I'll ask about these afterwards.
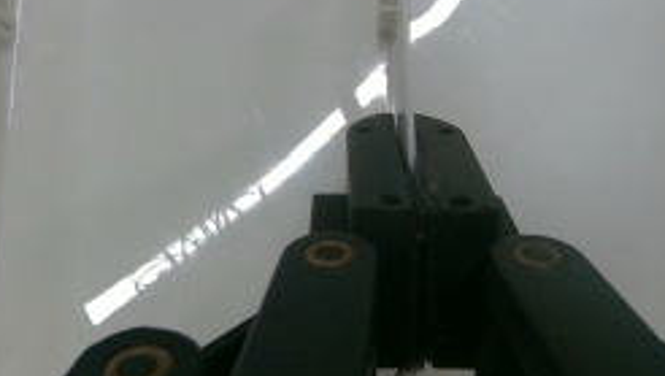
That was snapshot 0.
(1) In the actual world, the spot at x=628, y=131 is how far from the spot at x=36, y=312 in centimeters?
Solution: 18.1cm
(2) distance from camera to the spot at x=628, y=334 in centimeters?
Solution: 6.4cm
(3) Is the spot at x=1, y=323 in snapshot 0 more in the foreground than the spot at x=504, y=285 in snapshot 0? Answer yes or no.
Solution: No
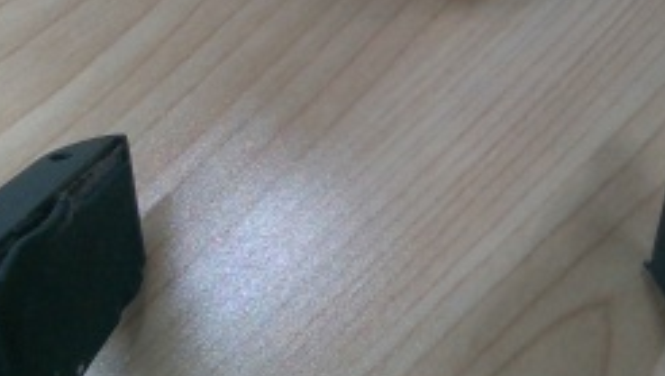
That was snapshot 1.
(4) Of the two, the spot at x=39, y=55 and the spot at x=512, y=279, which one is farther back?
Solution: The spot at x=39, y=55
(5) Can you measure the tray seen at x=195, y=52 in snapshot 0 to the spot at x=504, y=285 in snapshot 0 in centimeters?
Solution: 13.1cm
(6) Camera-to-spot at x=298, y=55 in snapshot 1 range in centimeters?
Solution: 12.0cm
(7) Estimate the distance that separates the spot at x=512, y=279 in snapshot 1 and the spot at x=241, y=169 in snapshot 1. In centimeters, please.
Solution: 5.3cm
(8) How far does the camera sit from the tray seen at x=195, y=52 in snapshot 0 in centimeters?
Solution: 17.7cm
